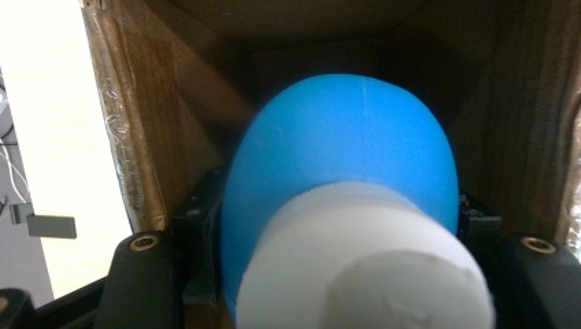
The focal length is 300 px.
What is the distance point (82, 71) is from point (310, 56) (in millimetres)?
186

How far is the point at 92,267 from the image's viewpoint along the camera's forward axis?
0.282 metres

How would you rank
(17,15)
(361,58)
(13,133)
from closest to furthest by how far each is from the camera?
(361,58)
(17,15)
(13,133)

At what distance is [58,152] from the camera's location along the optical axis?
0.851 ft

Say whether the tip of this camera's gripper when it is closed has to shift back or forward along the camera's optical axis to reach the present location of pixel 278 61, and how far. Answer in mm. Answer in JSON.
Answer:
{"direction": "forward", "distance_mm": 107}

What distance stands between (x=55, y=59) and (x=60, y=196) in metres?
0.119

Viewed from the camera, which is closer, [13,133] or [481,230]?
[481,230]

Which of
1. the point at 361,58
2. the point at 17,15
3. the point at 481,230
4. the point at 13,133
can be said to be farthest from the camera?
the point at 13,133

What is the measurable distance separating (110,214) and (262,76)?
18.6 cm

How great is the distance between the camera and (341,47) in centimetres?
21.5

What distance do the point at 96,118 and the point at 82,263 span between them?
0.142 m

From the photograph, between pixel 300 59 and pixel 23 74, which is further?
pixel 23 74

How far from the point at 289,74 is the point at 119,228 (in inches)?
8.06

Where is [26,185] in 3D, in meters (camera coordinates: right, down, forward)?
(-0.259, 0.020, 0.289)

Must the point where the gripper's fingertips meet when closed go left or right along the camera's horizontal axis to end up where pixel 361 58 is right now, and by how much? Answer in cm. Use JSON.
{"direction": "right", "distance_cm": 4.2}

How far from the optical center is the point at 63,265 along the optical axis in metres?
0.284

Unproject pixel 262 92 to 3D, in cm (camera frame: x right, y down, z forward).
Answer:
(-2.2, -5.5, 22.7)

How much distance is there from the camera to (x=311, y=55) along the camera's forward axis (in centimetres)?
21.8

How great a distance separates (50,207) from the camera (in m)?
0.272

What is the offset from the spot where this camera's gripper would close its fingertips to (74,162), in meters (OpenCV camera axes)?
(-0.200, -0.010, 0.146)

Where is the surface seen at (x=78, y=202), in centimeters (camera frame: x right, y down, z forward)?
(-19.3, 3.4, 26.8)

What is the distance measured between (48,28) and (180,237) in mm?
265

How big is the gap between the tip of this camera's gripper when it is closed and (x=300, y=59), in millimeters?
136

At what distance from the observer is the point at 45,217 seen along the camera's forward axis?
27.3cm

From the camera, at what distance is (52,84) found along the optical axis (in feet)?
0.806

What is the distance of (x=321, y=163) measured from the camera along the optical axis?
0.069m

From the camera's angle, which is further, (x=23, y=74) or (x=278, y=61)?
(x=23, y=74)
